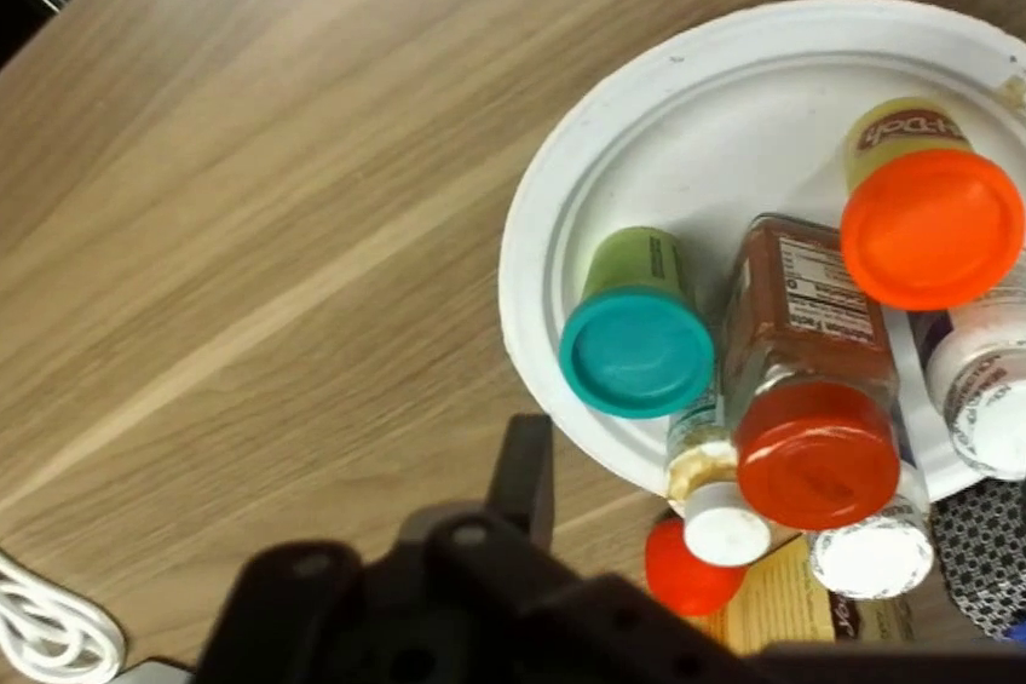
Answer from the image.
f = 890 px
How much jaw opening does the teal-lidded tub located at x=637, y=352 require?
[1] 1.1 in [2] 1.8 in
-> [2]
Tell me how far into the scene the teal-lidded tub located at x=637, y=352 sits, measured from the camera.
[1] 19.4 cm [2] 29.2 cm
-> [2]
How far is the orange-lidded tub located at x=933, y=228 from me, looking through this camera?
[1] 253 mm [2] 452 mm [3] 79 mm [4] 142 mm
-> [1]
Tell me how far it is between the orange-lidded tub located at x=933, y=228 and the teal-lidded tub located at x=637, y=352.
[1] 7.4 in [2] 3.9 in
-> [2]
